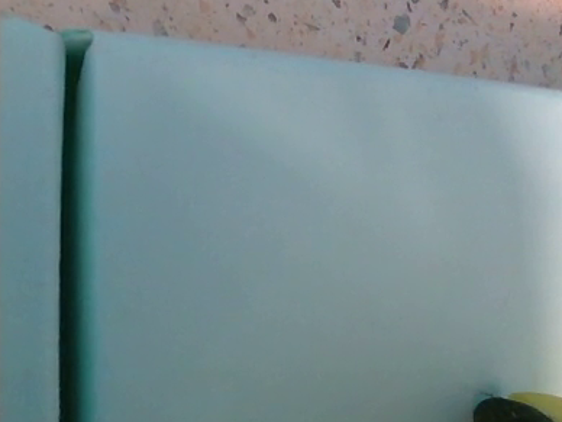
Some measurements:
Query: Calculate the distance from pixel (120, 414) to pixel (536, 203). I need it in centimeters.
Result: 7.3 cm
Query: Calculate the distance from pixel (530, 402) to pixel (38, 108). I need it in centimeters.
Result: 8.2 cm
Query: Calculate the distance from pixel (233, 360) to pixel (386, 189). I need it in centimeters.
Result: 3.3 cm
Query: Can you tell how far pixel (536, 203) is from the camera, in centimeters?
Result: 9.6 cm
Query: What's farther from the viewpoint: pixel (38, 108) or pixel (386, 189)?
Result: Pixel (386, 189)
